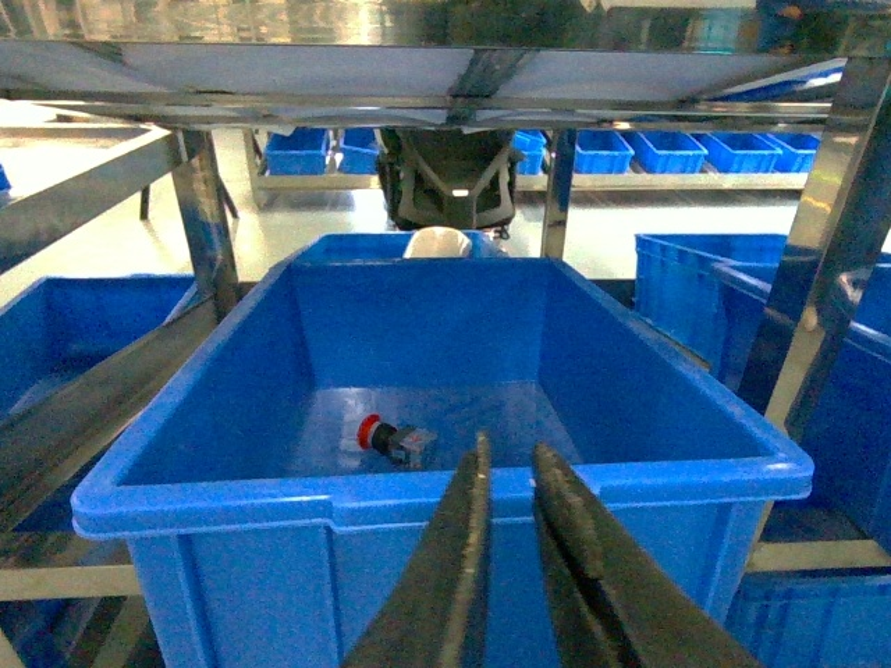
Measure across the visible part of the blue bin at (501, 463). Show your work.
Real size ≈ 34.5 cm
Endpoints: (99, 463), (809, 463)
Apparent size = 809 - 99 = 710 px
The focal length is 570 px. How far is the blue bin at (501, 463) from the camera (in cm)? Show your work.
Depth = focal length · real size / apparent size = 570 · 34.5 / 710 = 27.7 cm
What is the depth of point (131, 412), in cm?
73.7
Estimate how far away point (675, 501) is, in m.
0.264
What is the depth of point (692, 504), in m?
0.265
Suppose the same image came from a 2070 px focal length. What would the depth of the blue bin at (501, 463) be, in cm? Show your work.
Depth = focal length · real size / apparent size = 2070 · 34.5 / 710 = 100.6 cm
